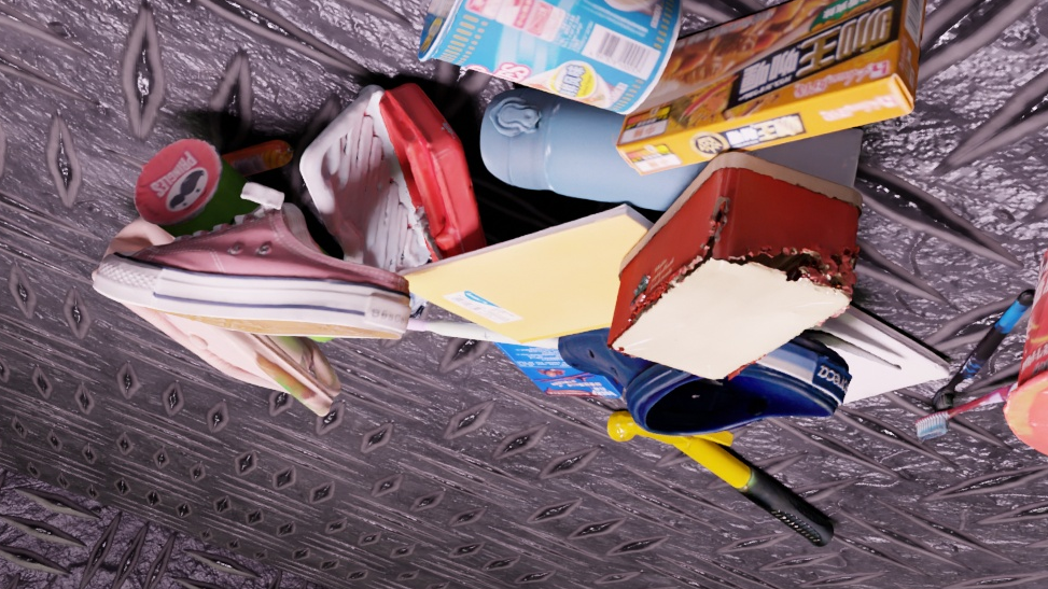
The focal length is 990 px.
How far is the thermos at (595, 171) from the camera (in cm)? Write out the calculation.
Edge pixels: (479, 135), (855, 183)
Actual span across the line of sight ≈ 22.3 cm
Span in the image = √((855 - 479)² + (183 - 135)²) = 379 px
Distance from the camera = focal length · actual span / span in the image = 990 · 22.3 / 379 = 58.3 cm
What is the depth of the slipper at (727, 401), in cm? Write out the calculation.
Edge pixels: (567, 362), (851, 375)
Actual span across the line of sight ≈ 21.4 cm
Span in the image = √((851 - 567)² + (375 - 362)²) = 284 px
Distance from the camera = focal length · actual span / span in the image = 990 · 21.4 / 284 = 74.6 cm
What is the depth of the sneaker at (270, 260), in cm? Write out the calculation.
Edge pixels: (104, 256), (407, 330)
Actual span across the line of sight ≈ 21.1 cm
Span in the image = √((407 - 104)² + (330 - 256)²) = 312 px
Distance from the camera = focal length · actual span / span in the image = 990 · 21.1 / 312 = 67.0 cm
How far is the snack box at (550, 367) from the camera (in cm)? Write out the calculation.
Edge pixels: (496, 344), (620, 397)
Actual span across the line of sight ≈ 12.0 cm
Span in the image = √((620 - 496)² + (397 - 344)²) = 135 px
Distance from the camera = focal length · actual span / span in the image = 990 · 12.0 / 135 = 88.0 cm
